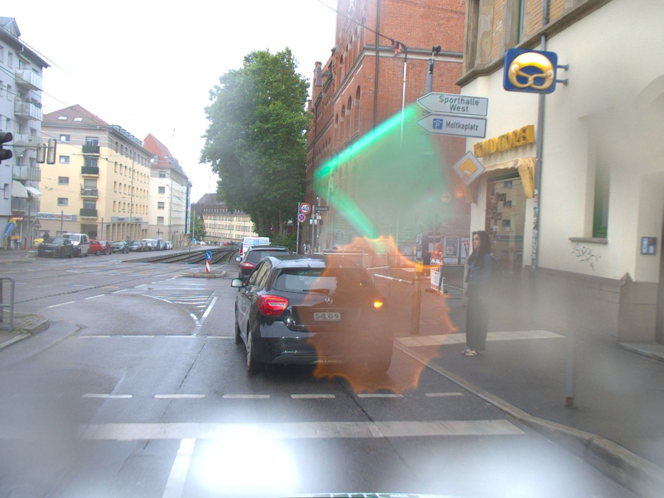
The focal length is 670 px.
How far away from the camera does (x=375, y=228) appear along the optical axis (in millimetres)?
37907

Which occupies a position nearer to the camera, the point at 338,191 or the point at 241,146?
the point at 338,191

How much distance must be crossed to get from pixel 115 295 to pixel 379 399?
14.0 metres

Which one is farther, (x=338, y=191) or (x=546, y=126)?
(x=338, y=191)

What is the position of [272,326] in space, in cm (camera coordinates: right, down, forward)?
(-66, 82, 746)

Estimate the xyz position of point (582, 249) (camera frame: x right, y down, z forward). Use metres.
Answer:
(4.06, 0.01, 10.85)

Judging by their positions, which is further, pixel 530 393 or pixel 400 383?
pixel 400 383

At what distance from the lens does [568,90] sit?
11505 mm

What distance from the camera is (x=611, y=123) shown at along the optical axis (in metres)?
10.7

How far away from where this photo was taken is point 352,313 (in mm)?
7567

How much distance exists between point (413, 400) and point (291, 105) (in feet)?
192

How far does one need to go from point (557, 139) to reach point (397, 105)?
26.6 m

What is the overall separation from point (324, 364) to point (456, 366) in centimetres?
220

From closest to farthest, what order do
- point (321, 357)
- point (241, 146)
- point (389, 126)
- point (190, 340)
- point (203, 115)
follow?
1. point (321, 357)
2. point (190, 340)
3. point (389, 126)
4. point (241, 146)
5. point (203, 115)

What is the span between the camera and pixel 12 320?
40.8 ft

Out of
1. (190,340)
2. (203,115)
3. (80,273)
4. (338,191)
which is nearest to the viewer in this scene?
(190,340)

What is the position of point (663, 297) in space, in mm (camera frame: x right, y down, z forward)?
(4731, 663, 9565)

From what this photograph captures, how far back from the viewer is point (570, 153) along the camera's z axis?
11444 mm

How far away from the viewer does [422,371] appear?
8.62 metres

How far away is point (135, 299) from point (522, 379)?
1288 centimetres

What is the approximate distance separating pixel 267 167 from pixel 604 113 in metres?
50.1

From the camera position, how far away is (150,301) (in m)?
17.6

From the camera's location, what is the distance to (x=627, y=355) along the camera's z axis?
8.87 m
